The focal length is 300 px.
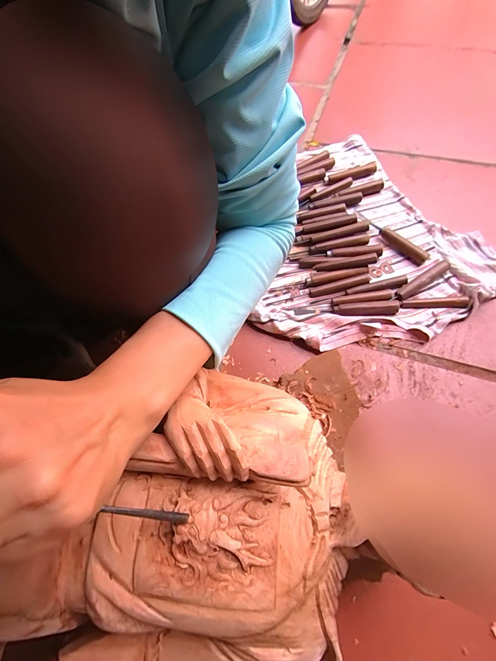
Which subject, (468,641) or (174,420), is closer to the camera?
(174,420)

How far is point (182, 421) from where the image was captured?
0.616 ft

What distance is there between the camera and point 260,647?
7.47 inches

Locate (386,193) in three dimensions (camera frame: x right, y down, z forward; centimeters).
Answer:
(30.5, -30.2, 65.7)

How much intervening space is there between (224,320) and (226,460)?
0.092m

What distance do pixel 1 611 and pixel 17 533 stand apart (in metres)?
0.147

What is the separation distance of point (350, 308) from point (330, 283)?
6.7 cm

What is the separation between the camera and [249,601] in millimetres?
183

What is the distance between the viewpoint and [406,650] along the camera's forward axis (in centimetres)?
33.8

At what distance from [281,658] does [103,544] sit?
5.30 inches

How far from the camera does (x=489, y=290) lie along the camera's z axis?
49.5 centimetres

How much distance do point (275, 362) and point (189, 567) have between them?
339 mm

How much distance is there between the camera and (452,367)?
482 millimetres

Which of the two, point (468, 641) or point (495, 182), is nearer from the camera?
point (468, 641)

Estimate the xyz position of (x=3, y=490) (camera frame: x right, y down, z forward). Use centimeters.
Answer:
(-8.2, 5.4, 10.1)

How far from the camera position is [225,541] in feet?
0.600

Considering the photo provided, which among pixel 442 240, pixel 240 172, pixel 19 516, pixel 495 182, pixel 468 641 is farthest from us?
pixel 495 182

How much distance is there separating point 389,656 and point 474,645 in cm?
9.6

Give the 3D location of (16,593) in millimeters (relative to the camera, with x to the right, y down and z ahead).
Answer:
(-142, 162, 184)

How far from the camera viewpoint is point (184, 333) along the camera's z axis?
195mm

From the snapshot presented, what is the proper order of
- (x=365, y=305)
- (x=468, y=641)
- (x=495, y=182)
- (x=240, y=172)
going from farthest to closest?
(x=495, y=182) → (x=365, y=305) → (x=468, y=641) → (x=240, y=172)

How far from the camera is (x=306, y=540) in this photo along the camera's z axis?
0.208m

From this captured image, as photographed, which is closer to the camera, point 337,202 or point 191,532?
point 191,532
